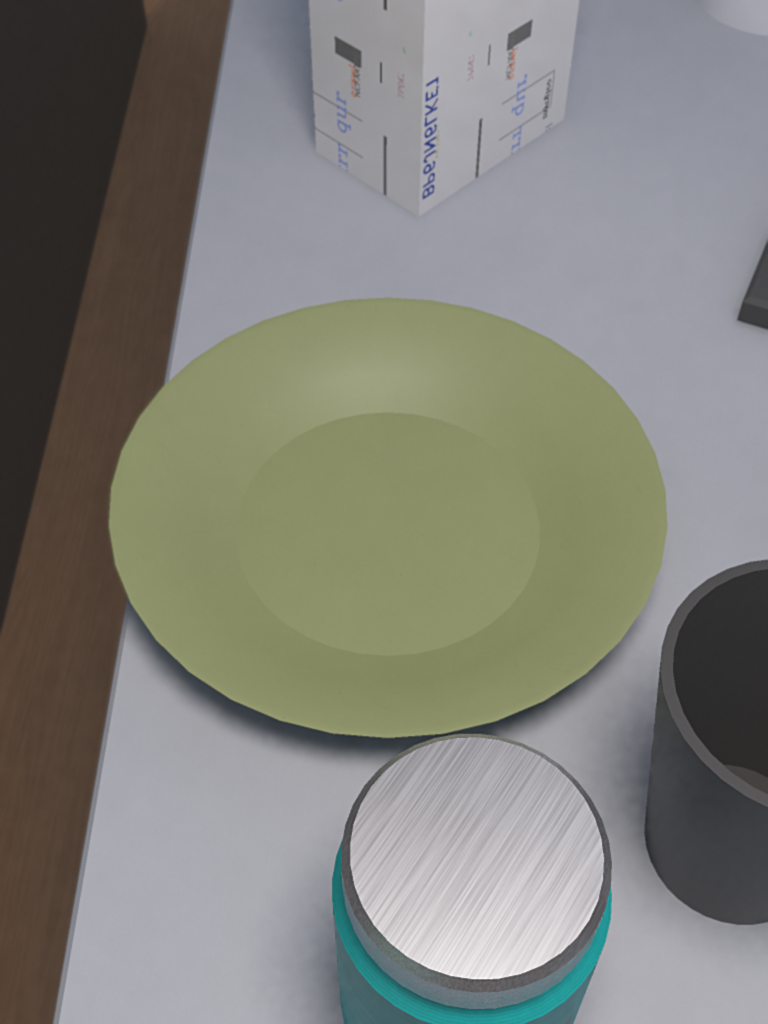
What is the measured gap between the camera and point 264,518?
453 mm

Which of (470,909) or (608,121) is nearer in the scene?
(470,909)

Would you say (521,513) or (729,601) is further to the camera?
(521,513)

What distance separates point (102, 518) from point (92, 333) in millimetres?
305

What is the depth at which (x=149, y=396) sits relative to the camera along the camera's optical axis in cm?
159.3

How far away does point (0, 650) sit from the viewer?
4.492 feet

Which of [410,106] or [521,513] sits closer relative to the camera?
[521,513]

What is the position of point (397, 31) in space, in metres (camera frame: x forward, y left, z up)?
(0.499, -0.005, 0.186)

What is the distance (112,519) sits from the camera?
42.7cm

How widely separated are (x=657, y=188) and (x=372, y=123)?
0.13m

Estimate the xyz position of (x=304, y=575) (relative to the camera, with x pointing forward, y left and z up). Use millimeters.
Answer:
(438, 27, -22)

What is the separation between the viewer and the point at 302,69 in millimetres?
626

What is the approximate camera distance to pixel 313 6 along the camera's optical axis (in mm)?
527

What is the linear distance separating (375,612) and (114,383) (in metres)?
1.24

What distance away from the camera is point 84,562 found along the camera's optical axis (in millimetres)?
1439

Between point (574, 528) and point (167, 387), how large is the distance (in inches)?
6.04

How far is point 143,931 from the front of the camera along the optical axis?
368 millimetres
